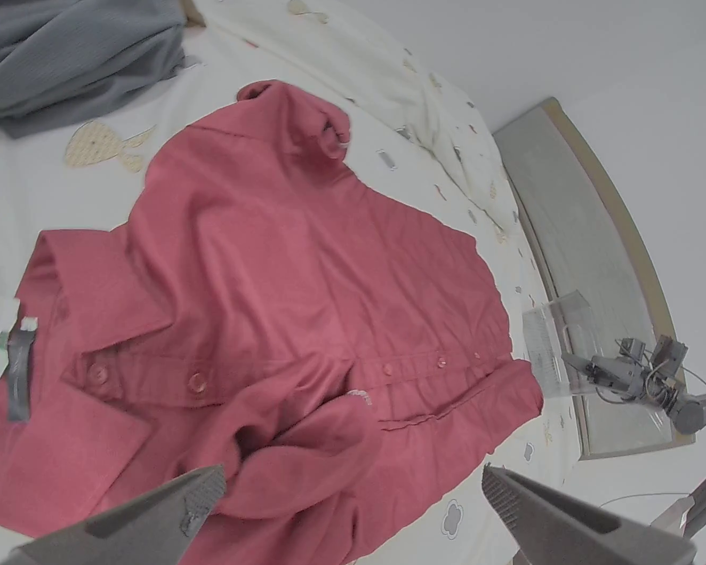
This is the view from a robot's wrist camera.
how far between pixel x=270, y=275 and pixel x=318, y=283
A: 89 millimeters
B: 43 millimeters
B
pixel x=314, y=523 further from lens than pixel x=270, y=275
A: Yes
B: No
B
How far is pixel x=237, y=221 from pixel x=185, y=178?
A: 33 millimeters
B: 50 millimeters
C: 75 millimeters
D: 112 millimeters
B
